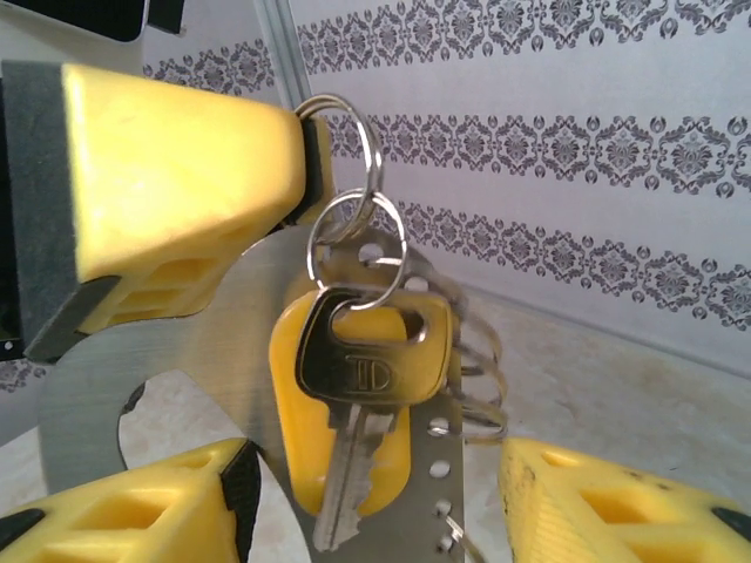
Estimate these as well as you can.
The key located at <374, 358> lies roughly 0.03 m from the fingertips.
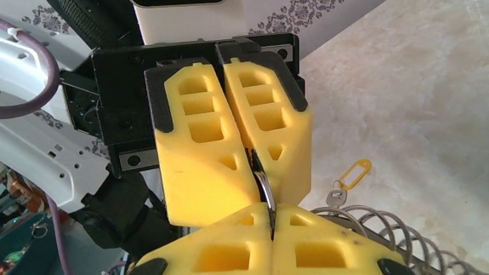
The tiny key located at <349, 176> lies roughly 0.33 m from the fingertips.
